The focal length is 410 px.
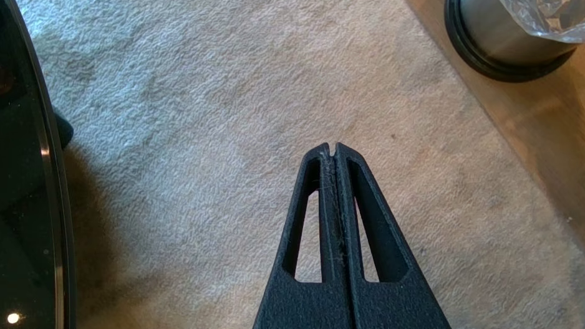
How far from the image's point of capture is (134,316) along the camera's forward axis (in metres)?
0.643

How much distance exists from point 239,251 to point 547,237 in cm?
50.2

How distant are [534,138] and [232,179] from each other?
50.5 centimetres

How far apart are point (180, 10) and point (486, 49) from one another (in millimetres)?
505

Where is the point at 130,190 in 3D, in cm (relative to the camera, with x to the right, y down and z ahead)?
(-26.0, 4.3, 66.3)

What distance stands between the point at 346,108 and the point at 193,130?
25.3 cm

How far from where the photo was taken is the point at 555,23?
1.338ft

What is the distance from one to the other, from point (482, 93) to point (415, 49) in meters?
0.134

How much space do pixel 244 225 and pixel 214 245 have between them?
0.057m

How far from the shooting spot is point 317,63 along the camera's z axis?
68.6cm

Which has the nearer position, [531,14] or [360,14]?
[531,14]

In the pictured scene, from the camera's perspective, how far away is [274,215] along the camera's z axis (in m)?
0.660

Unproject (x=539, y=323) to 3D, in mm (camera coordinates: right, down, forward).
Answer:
(401, 258, 645)

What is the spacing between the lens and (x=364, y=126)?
67.6 cm

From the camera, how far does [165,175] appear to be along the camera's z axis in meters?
0.665

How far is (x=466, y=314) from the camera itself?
0.645 meters

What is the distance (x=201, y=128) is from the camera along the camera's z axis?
0.673m

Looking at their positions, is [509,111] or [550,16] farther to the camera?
[509,111]

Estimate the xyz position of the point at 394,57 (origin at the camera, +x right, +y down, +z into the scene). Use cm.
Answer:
(17.0, -17.8, 68.8)

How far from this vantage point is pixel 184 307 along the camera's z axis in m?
0.644
